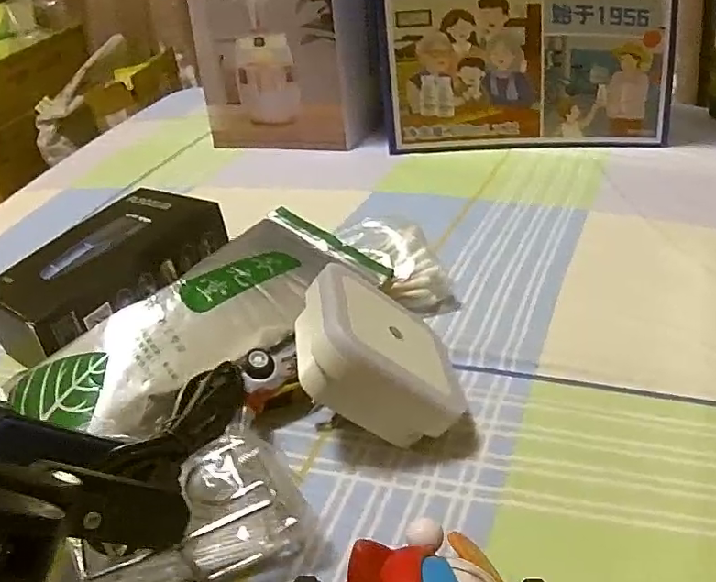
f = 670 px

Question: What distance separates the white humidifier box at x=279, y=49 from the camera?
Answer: 52.1 cm

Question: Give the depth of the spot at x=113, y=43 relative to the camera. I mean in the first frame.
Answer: 123.4 cm

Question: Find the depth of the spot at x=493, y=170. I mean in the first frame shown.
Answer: 48.8 cm

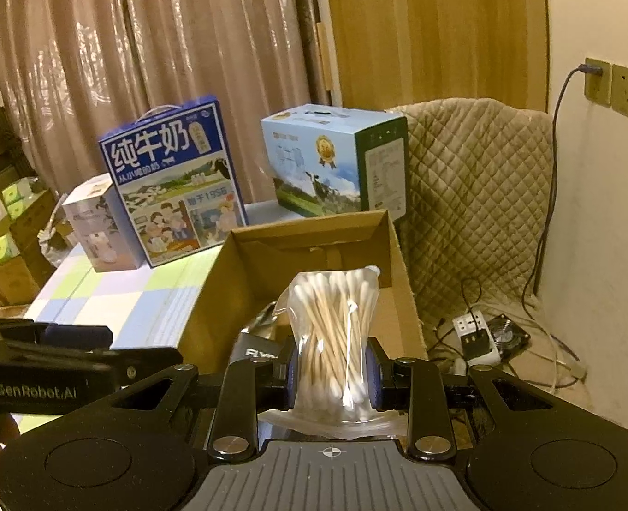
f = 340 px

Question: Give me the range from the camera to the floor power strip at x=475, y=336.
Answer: 64.8 cm

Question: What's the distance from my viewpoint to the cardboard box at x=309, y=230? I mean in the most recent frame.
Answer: 44.4 cm

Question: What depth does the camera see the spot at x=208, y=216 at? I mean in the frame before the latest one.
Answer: 37.6 cm

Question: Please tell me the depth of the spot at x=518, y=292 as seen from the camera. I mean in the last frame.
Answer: 81.5 cm

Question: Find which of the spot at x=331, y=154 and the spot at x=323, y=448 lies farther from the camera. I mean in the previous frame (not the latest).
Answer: the spot at x=331, y=154

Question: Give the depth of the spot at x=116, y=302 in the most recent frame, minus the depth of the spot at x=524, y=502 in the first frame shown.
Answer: 35.3 cm

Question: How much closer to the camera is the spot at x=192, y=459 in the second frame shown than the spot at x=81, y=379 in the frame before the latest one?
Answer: 22.0 cm

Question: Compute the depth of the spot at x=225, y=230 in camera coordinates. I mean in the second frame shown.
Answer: 66.6 cm

